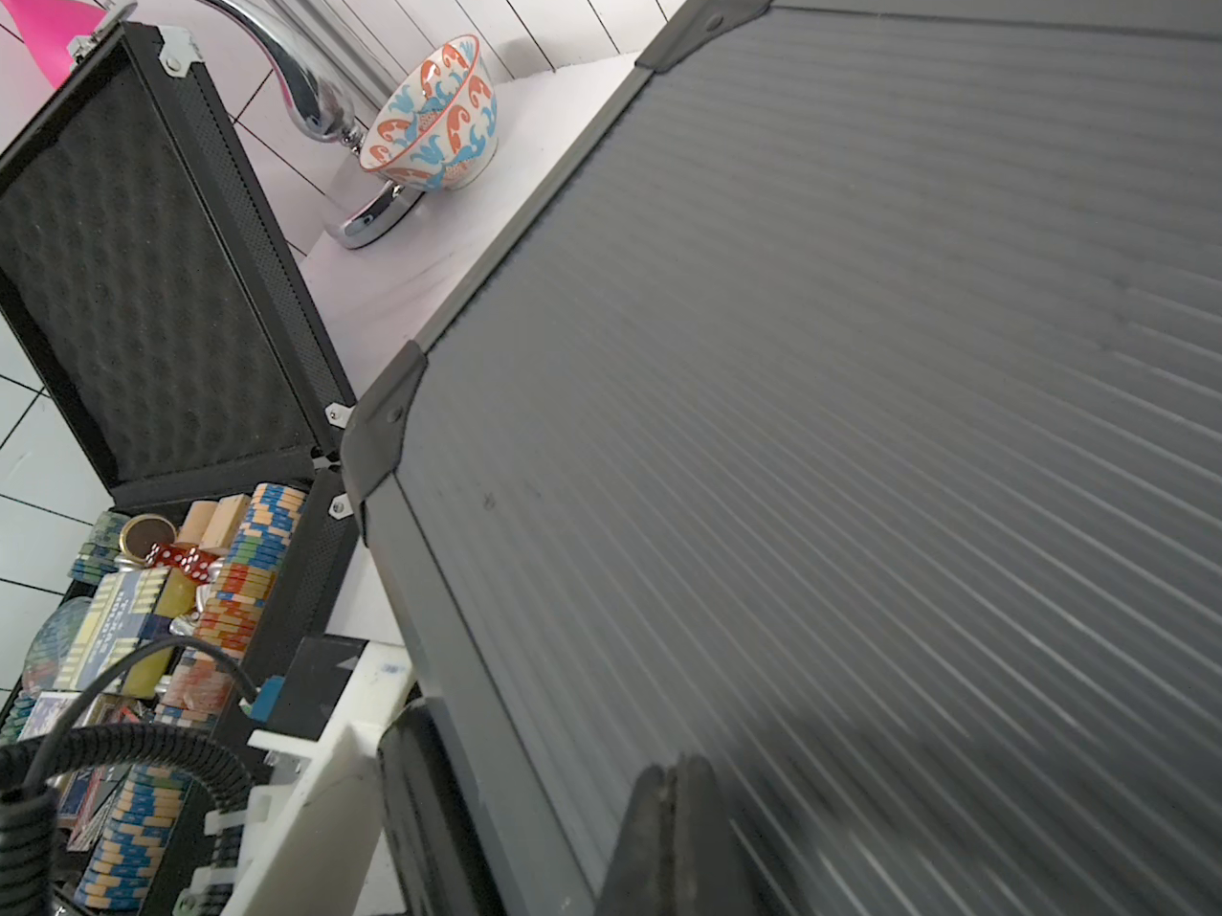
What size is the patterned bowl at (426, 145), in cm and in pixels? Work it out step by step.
Actual size ≈ 10.3 cm
Edge pixels: (397, 181), (484, 72)
Size in the image = √((484 − 397)² + (181 − 72)²) = 139 px
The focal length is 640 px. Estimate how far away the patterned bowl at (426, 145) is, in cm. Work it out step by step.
Distance from the camera = focal length × actual size / size in the image = 640 × 10.3 / 139 = 47.4 cm
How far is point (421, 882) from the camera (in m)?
0.121
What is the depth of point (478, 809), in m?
0.122
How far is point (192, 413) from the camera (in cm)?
42.1
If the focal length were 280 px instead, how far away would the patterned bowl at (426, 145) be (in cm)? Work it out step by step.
Distance from the camera = focal length × actual size / size in the image = 280 × 10.3 / 139 = 20.7 cm
